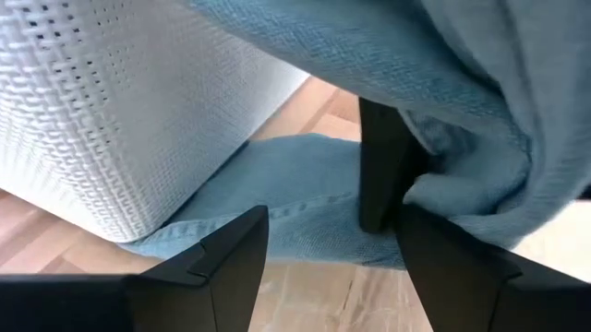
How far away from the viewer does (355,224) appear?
0.445 ft

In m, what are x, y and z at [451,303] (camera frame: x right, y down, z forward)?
(0.037, 0.033, 0.072)

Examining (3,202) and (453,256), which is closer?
(453,256)

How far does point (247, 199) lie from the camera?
0.227 metres

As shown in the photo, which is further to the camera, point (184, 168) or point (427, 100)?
point (184, 168)

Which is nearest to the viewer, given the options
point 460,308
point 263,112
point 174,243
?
point 460,308

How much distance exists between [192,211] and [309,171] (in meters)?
0.095

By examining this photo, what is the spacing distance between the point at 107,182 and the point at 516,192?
0.179 m

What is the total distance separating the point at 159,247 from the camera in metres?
0.198

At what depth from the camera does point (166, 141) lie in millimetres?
178

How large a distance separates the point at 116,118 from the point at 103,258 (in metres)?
0.113

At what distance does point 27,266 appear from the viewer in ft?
0.630

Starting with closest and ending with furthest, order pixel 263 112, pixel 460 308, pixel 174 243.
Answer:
pixel 460 308, pixel 174 243, pixel 263 112

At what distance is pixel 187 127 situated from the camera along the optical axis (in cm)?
19.0

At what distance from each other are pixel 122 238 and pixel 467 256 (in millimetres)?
200

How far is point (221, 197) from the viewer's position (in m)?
0.234

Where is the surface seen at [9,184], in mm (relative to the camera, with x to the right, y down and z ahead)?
(-189, 10, 194)

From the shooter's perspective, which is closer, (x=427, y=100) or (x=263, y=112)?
(x=427, y=100)

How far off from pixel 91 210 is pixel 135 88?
3.19 inches

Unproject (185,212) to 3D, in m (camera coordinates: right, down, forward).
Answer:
(-0.086, 0.033, 0.227)

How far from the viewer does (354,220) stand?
5.36 inches

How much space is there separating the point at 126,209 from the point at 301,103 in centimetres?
23.5

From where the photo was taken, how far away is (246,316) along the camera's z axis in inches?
3.17
